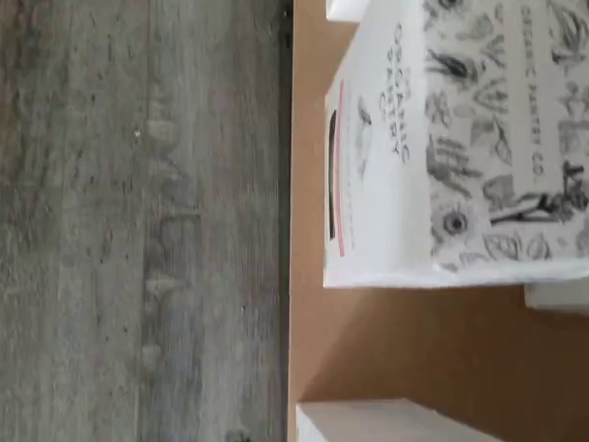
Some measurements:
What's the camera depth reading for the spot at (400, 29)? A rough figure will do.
0.19 m
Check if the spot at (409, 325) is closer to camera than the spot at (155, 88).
Yes
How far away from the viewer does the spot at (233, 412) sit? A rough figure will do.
0.39 m
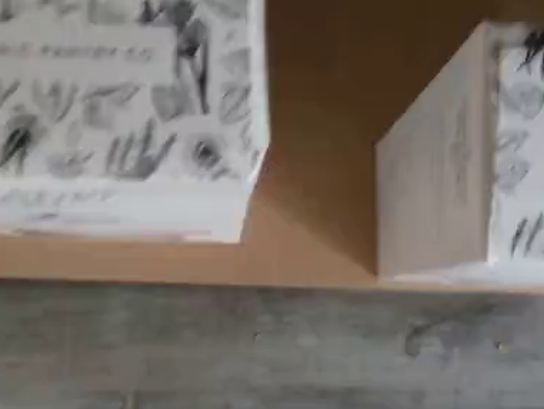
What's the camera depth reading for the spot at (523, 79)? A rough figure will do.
0.23 m
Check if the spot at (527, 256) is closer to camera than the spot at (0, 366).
Yes
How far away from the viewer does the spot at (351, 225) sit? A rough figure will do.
0.41 m
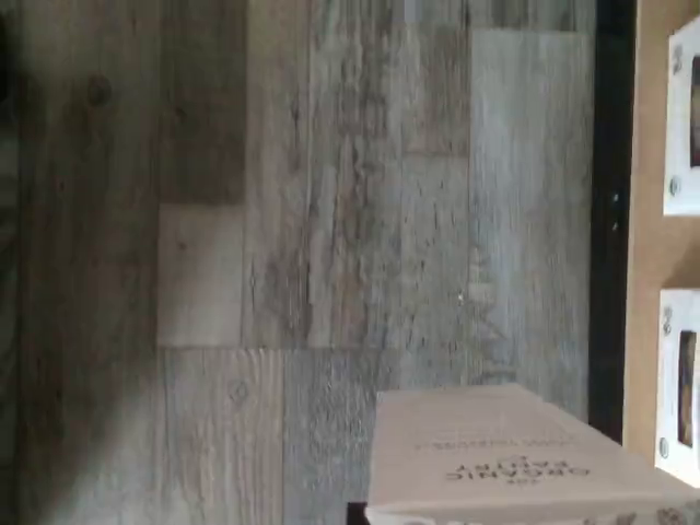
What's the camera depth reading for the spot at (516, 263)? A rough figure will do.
0.52 m
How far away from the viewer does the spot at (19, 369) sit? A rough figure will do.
0.49 m
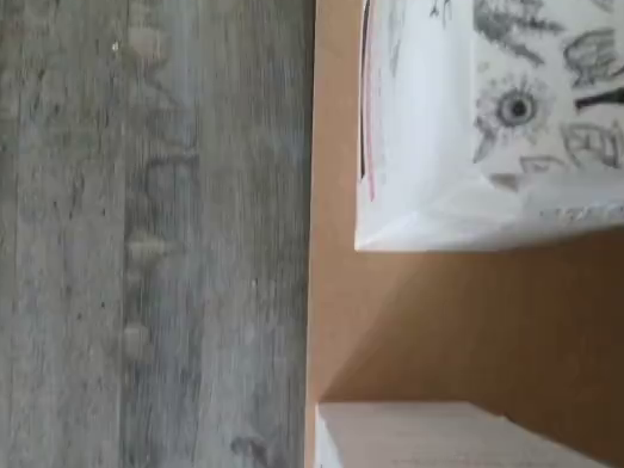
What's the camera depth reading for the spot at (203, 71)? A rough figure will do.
0.39 m
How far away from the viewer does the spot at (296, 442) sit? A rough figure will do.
0.37 m
